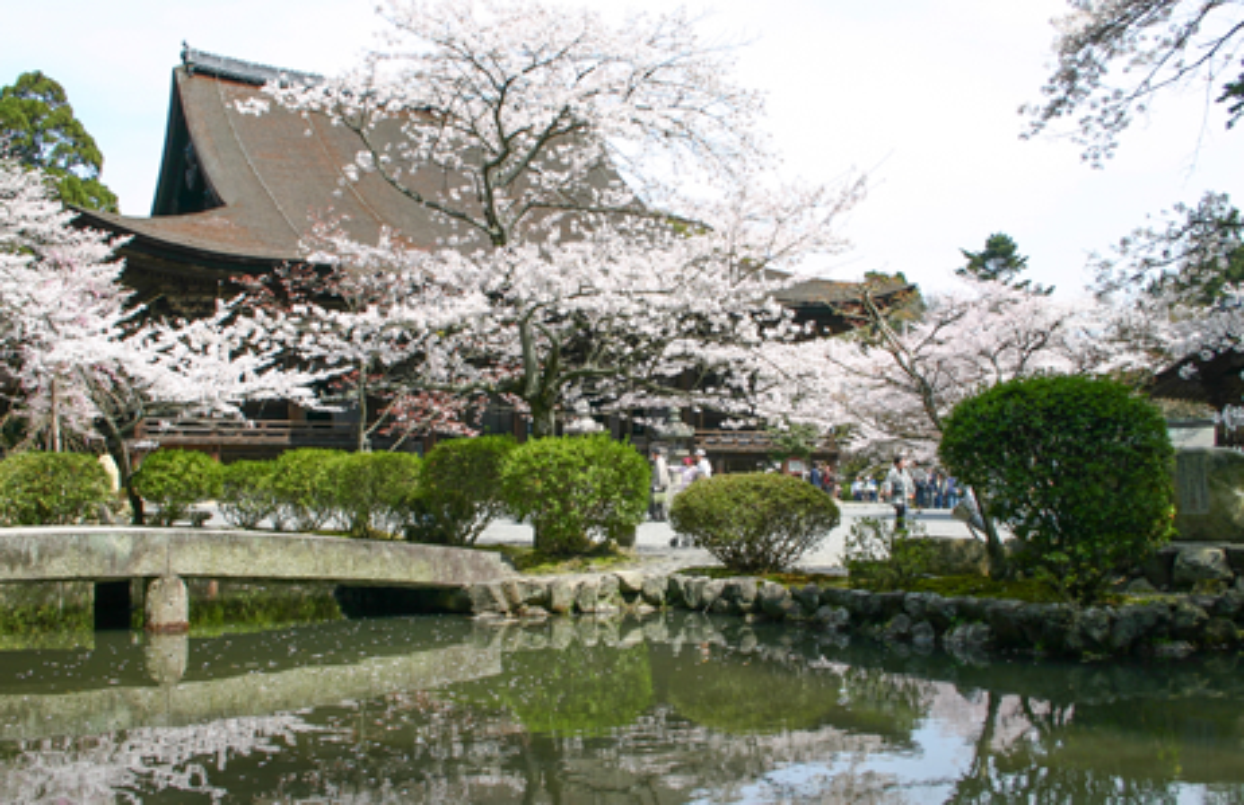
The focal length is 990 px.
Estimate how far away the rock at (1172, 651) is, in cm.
771.9
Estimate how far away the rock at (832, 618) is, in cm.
931.2
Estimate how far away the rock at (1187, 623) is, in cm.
779.7
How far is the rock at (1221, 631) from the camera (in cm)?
782.4
